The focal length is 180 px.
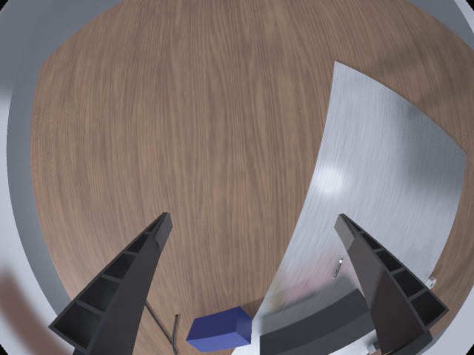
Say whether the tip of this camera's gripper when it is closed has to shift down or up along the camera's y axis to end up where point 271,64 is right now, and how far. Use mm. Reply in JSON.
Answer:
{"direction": "up", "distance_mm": 123}

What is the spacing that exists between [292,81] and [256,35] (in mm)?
58

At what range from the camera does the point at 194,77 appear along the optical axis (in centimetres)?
14.3

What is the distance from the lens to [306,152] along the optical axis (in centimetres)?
14.1

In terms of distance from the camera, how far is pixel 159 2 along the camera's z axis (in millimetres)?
134

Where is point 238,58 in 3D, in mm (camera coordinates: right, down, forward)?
(1, -106, 137)

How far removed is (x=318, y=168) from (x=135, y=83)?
0.640 feet

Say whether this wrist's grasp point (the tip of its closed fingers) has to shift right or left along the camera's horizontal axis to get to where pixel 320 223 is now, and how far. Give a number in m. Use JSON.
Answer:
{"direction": "right", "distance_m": 0.064}

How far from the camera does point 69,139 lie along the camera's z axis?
0.543ft

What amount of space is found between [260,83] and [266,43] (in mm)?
45

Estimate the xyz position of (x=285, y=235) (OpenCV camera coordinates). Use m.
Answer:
(0.042, 0.052, 0.151)

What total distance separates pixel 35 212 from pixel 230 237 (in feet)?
9.054

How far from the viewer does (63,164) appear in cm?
17.1

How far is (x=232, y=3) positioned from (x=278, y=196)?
0.208 metres

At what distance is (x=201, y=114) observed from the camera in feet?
0.479

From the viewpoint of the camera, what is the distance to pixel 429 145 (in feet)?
0.395

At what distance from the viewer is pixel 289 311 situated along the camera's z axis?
6.20 inches

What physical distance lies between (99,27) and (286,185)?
0.341 m

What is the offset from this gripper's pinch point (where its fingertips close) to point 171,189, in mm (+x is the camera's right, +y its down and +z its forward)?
(-69, -11, 71)

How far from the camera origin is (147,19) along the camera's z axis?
0.138 meters

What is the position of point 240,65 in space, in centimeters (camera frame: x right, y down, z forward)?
(0.3, -10.0, 13.8)

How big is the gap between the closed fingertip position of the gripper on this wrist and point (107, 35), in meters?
0.291
